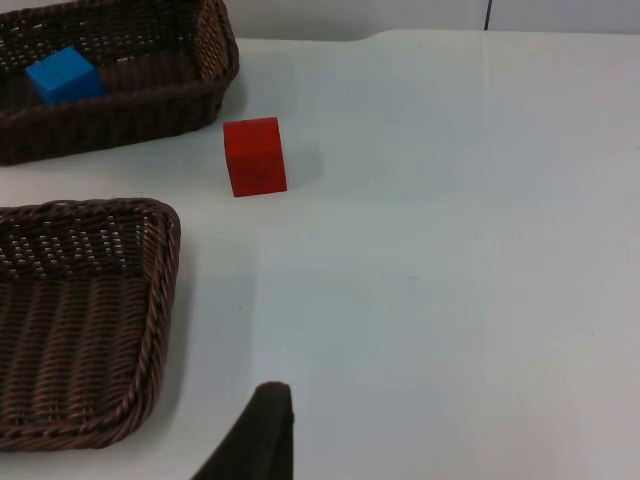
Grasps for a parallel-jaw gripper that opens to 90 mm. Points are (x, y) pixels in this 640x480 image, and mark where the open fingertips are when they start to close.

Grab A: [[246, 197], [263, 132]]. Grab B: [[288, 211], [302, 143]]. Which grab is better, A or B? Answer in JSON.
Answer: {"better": "A", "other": "slips"}

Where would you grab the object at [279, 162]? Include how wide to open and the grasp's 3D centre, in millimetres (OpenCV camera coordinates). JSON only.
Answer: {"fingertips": [[217, 167], [294, 158]], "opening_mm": 71, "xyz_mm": [-57, -87, 559]}

